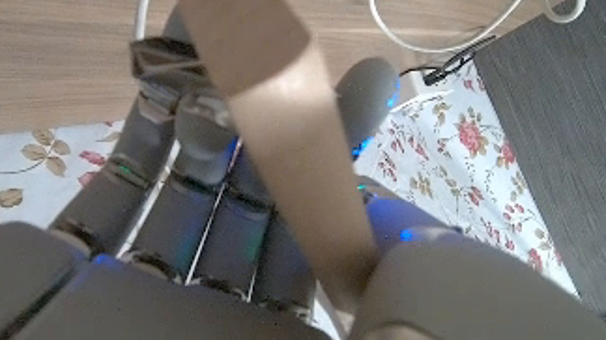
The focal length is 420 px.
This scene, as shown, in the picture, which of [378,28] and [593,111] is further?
[593,111]

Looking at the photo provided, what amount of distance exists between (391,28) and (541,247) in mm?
693

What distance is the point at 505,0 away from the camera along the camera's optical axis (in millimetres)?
622

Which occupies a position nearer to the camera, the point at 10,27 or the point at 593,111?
the point at 10,27

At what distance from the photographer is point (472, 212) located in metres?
0.881

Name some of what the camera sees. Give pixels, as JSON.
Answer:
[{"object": "flat wooden bar", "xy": [285, 146]}]

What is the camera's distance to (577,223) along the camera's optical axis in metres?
1.893

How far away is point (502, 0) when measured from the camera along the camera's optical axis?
61.5cm

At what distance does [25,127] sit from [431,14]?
18.51 inches

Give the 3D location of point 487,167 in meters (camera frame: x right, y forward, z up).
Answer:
(0.382, 0.972, 0.002)

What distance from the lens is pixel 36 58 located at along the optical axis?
0.273 m

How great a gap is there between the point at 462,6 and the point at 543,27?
1.523 m

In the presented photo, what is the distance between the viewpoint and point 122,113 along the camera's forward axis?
0.420 m

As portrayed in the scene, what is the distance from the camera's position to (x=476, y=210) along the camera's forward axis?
0.893m

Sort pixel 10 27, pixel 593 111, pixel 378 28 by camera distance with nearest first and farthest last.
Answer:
pixel 10 27 → pixel 378 28 → pixel 593 111

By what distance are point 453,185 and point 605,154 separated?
1250 millimetres

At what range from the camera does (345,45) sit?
0.517 m

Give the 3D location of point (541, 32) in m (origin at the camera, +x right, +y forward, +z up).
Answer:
(0.921, 1.868, 0.497)
